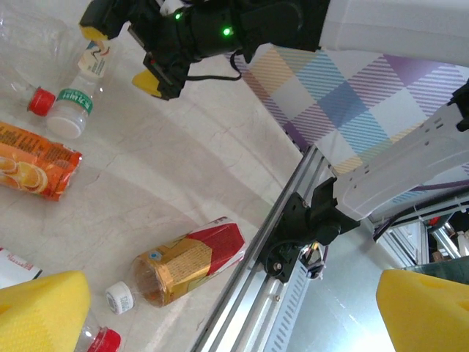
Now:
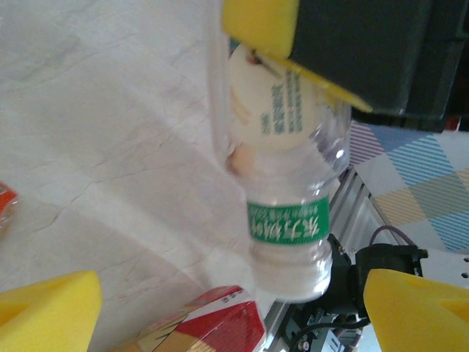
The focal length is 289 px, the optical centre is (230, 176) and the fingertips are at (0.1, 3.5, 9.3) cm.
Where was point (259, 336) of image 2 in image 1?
[240, 244]
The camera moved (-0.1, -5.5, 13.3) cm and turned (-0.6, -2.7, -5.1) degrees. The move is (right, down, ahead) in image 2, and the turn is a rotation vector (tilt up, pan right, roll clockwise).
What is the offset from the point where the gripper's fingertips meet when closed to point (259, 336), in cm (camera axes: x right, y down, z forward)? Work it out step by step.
Match in image 1: (240, 244)
Lens distortion: small
Without the rotation = (240, 244) rotated by (0.6, 2.7, 5.1) degrees = (248, 242)
Parallax in y = 242 - 336 = -94 px
Pixels from centre = 242 - 176 = 66 px
Depth = (focal length × move down - pixels from centre × move ahead) / parallax = (289 × (-5.5) - 66 × 13.3) / (-94) = (-1589.5 - 877.8) / (-94) = -2467.3 / (-94) = 26.2 cm
Right of the camera = (x - centre x) × depth / focal length = (259 - 230) × 26.2 / 289 = 2.6 cm
Down from the camera = (y - centre y) × depth / focal length = (336 - 176) × 26.2 / 289 = 14.5 cm
From the fingertips = (right, down, depth) - fingertips = (2.6, 14.5, 26.2) - (0.1, 3.5, 9.3) = (2.5, 11.0, 16.9) cm
Between the fingers? no
